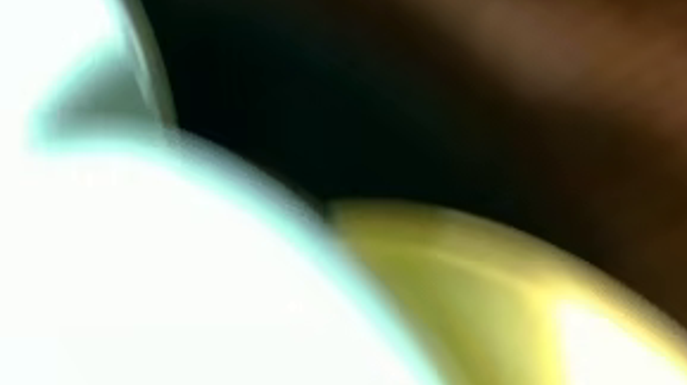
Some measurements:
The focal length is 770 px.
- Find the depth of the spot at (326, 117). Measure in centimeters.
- Roughly 20.4 cm
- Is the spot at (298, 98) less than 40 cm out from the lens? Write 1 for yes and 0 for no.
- 1
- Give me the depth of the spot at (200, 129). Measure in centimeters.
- Roughly 22.1 cm
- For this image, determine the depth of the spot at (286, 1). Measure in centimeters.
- Roughly 20.4 cm
